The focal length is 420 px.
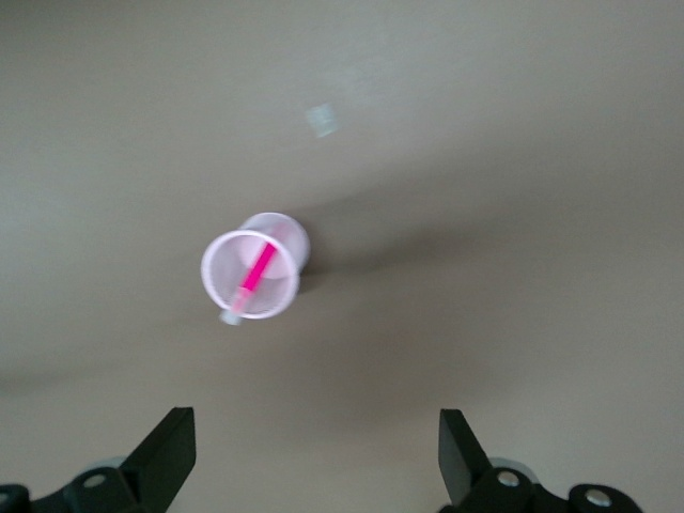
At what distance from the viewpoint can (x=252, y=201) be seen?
460 mm

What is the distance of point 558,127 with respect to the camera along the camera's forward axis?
414 mm

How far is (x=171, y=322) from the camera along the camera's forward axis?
0.522 m

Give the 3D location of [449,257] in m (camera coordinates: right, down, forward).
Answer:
(0.118, -0.005, 0.469)

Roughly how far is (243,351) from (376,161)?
290mm

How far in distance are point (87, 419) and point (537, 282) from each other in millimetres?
633

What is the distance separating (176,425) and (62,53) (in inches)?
17.75

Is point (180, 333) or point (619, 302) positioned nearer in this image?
point (619, 302)

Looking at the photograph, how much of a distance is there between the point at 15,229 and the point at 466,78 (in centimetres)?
53.8

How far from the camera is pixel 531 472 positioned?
0.568 metres

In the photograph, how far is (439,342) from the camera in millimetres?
509

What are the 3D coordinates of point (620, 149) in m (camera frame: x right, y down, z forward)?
(0.280, -0.114, 0.417)

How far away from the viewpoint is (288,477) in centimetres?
60.4

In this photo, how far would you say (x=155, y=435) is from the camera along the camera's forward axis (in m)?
0.127

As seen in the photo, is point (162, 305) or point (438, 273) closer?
point (438, 273)

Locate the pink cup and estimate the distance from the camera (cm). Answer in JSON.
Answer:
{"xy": [248, 264], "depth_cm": 48.2}

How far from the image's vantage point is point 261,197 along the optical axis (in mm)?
458

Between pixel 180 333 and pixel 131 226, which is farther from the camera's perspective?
pixel 180 333
